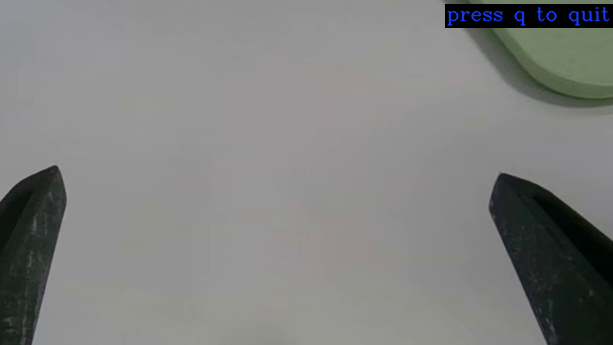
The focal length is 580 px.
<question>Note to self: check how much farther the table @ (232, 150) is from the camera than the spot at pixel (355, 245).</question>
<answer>4.0 cm</answer>
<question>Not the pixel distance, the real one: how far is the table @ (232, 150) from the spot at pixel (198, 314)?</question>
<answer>9.4 cm</answer>
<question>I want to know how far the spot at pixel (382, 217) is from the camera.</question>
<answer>25.8 cm</answer>
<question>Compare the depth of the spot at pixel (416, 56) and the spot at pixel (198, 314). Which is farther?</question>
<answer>The spot at pixel (416, 56)</answer>
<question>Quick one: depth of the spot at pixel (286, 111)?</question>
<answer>30.6 cm</answer>
